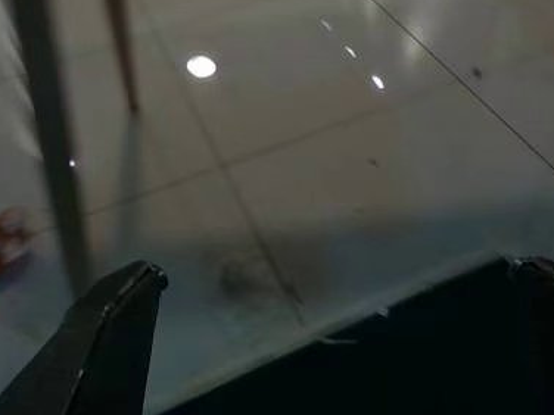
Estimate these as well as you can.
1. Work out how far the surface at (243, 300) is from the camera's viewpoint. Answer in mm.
around 1054 mm
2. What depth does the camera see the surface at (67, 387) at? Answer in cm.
around 7.2 cm
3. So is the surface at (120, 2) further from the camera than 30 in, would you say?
yes
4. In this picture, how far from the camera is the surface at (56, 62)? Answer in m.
around 0.640 m
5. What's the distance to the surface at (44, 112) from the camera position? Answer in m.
around 0.671 m
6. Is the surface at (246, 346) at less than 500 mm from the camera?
no
